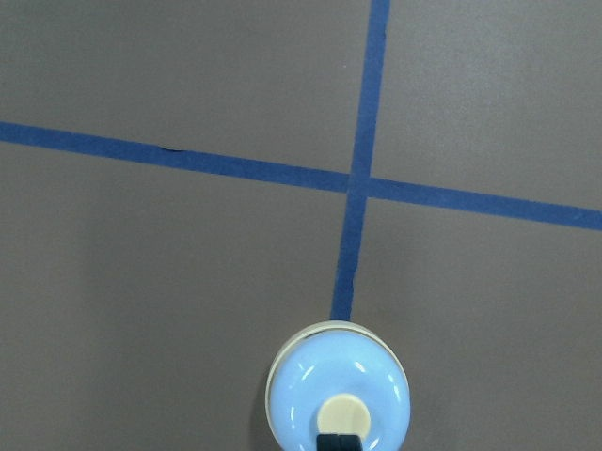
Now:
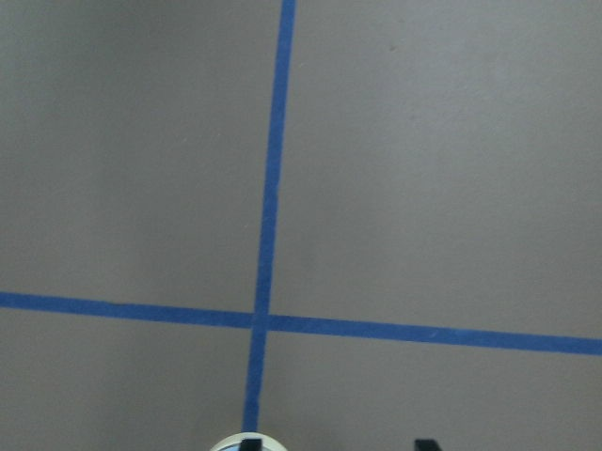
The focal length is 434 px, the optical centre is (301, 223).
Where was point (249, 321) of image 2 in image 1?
[345, 184]
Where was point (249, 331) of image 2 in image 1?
[344, 195]
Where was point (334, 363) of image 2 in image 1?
[451, 242]
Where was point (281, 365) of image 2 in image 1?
[383, 240]
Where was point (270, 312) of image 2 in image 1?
[372, 175]
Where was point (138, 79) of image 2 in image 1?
out of view
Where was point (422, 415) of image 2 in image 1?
[558, 313]
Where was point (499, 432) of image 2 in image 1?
out of view
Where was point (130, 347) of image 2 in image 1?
[186, 205]
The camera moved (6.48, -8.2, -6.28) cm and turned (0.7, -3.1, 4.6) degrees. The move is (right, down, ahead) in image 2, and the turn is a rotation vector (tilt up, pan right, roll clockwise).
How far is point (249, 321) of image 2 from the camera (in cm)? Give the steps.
In image 1: (345, 184)
Lens distortion: small
With the camera's turn undone = (345, 184) rotated by (-0.7, 3.1, -4.6) degrees = (366, 185)
Parallax in y = 185 − 321 = -136 px
Pixels from centre = 185 − 223 = -38 px
Depth = (focal length × move down − pixels from centre × move ahead) / parallax = (434 × (-8.2) − (-38) × (-6.28)) / (-136) = (-3558.8 − 238.64) / (-136) = -3797.44 / (-136) = 27.9 cm
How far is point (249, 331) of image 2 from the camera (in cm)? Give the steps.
In image 1: (344, 195)
Lens distortion: small
With the camera's turn undone = (344, 195) rotated by (-0.7, 3.1, -4.6) degrees = (366, 196)
Parallax in y = 196 − 331 = -135 px
Pixels from centre = 196 − 223 = -27 px
Depth = (focal length × move down − pixels from centre × move ahead) / parallax = (434 × (-8.2) − (-27) × (-6.28)) / (-135) = (-3558.8 − 169.56) / (-135) = -3728.36 / (-135) = 27.6 cm
